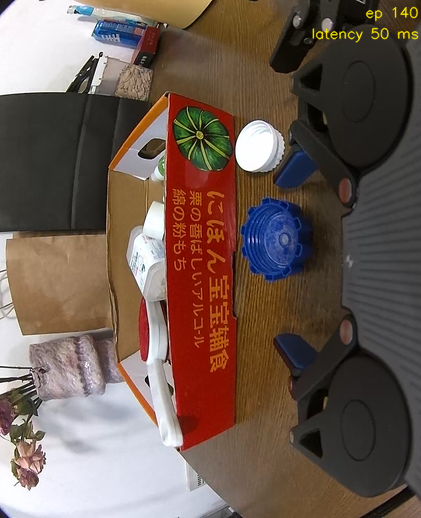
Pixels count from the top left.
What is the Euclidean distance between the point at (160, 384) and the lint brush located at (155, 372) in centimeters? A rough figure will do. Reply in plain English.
It's about 2 centimetres.

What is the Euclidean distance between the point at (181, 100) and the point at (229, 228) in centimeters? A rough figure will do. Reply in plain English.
approx 12 centimetres

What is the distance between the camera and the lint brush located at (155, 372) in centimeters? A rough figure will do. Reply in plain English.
Roughly 22 centimetres from the viewpoint.

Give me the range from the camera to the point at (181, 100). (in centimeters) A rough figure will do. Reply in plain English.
The camera is 17 centimetres from the point at (181, 100).

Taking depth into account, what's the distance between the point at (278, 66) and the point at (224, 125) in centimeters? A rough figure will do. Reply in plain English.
The distance is about 9 centimetres.

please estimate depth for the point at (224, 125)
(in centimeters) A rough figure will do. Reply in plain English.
The depth is 19 centimetres.

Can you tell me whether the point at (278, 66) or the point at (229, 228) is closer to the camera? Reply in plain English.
Going with the point at (278, 66).

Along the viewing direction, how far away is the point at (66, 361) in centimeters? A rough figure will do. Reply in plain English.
I'd say 36 centimetres.

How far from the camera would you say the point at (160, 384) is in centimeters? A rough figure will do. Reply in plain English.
The point at (160, 384) sits about 20 centimetres away.

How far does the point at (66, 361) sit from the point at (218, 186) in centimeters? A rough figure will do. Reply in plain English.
I'd say 41 centimetres.

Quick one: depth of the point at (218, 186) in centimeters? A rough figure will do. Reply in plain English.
The camera is 19 centimetres from the point at (218, 186).

